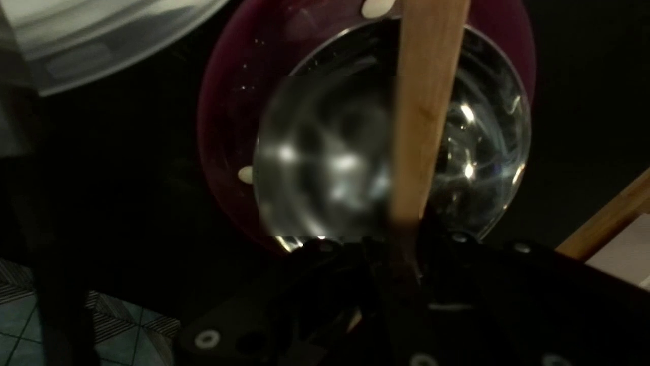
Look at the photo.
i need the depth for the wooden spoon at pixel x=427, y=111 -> Around 4in.
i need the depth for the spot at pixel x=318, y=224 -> Around 7in.
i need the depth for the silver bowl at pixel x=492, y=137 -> Around 6in.
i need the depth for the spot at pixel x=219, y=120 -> Around 7in.
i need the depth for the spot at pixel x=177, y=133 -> Around 8in.
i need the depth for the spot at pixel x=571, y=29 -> Around 9in.
